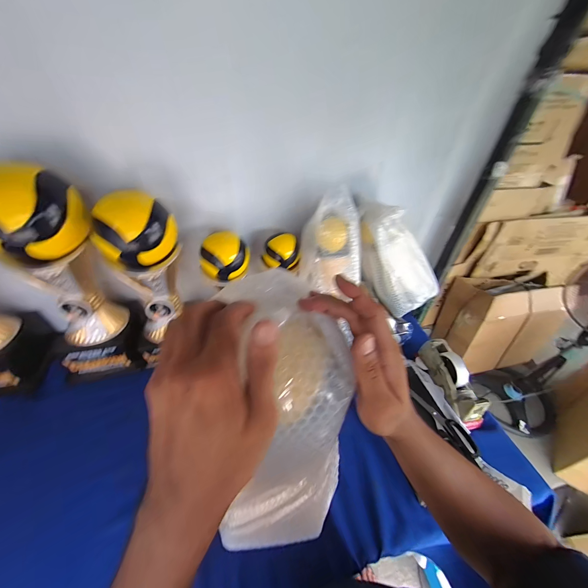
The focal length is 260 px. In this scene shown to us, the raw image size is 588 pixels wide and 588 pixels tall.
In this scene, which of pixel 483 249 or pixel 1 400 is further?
pixel 483 249

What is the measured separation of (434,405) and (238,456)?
0.674 m

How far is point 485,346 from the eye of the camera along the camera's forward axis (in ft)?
5.628

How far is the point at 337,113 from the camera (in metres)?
0.819

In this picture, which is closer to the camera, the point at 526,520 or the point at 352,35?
the point at 526,520

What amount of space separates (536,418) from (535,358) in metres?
0.359

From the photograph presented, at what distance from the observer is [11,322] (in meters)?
0.683

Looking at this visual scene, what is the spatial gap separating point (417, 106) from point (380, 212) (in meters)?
0.369

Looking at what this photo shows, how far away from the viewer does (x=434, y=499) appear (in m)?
0.290

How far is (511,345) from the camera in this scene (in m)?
1.571

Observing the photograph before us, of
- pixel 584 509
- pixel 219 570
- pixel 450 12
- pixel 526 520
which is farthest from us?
pixel 584 509

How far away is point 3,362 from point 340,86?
1.192 meters

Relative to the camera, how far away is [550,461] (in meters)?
1.159

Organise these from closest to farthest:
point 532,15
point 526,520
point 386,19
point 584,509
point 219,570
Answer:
1. point 526,520
2. point 219,570
3. point 532,15
4. point 386,19
5. point 584,509

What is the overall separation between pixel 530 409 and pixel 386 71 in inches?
65.78

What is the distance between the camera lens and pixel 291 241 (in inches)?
27.37

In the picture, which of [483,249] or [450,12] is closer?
[450,12]

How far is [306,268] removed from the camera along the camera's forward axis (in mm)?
690

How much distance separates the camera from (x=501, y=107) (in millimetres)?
593

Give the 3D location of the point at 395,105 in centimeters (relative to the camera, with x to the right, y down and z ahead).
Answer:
(30.1, -55.7, 76.3)

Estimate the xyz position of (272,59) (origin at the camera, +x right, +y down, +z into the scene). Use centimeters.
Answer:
(-6.4, -68.1, 74.9)

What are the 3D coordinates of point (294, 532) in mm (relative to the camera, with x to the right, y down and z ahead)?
(1, 442, 479)

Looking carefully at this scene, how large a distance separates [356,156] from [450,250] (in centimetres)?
43.2
